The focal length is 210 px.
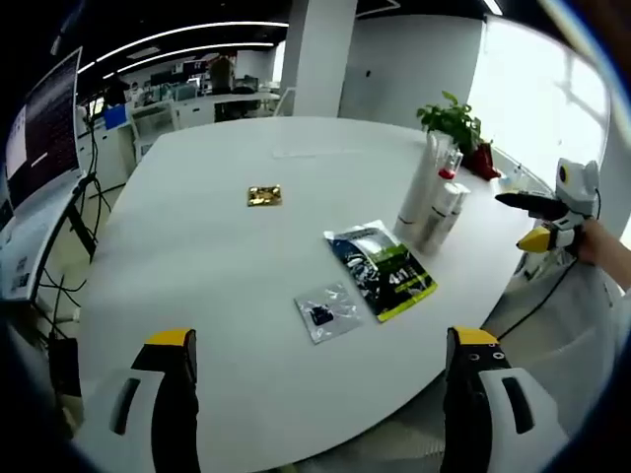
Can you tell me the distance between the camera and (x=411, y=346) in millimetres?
205

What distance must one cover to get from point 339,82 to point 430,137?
3.052m

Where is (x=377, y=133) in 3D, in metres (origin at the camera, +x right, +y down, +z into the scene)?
(0.294, -0.531, 0.960)

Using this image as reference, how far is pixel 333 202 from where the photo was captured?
0.405 metres

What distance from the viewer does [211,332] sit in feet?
0.623

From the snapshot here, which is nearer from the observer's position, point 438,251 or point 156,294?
point 156,294

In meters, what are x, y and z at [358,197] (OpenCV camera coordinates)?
(0.081, -0.082, 0.432)

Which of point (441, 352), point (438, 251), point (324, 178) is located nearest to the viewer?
point (441, 352)

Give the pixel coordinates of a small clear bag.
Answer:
[323,313]

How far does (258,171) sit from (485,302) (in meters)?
0.543

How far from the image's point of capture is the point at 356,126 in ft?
3.351

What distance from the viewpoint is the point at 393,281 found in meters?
0.273

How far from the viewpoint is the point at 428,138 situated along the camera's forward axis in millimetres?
235

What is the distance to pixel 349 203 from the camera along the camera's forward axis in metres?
0.410

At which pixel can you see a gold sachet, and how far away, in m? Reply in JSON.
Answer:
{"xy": [263, 195], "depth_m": 0.393}

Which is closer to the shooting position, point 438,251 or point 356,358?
point 356,358

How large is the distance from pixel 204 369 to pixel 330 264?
0.209 m

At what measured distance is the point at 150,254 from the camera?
246 millimetres

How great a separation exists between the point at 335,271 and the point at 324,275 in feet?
0.056

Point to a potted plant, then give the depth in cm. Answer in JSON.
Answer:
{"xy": [451, 116], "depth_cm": 73.8}
